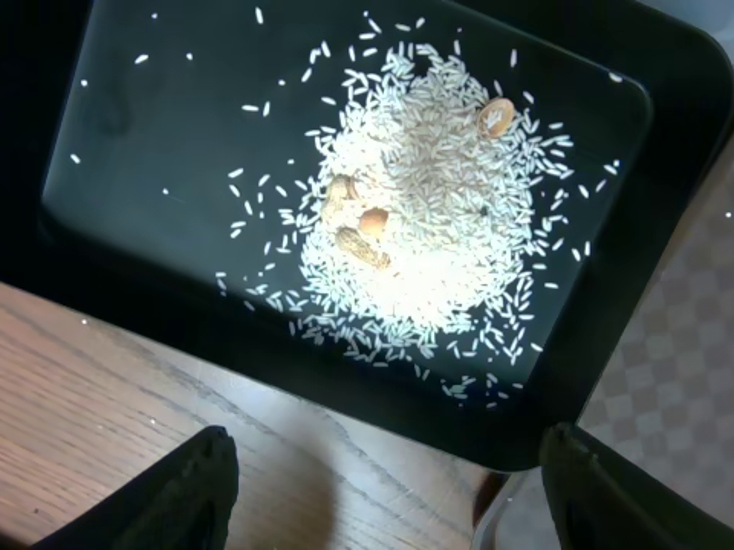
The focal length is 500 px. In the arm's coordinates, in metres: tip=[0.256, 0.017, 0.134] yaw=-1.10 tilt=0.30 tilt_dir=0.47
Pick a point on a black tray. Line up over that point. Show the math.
Black tray: pixel (16, 229)
Spot straight below the gripper: (382, 302)
Offset right in the picture ~ -0.167 m
Offset up in the picture ~ 0.032 m
Picture right, in the arm's axes = (cos(yaw), sin(yaw)) = (cos(-1.10), sin(-1.10)) = (0.454, -0.891)
Picture up, in the arm's axes = (-sin(yaw), cos(yaw)) = (0.891, 0.454)
Move = offset right * picture right + offset up * picture up = -0.167 * (0.454, -0.891) + 0.032 * (0.891, 0.454) = (-0.047, 0.163) m
Goal = tip + move = (0.256, 0.017) + (-0.047, 0.163) = (0.209, 0.180) m
Distance to move = sqrt((-0.047)**2 + 0.163**2) = 0.170 m
Lined up before the move (within 0.02 m)? 0.170 >= 0.02, so no
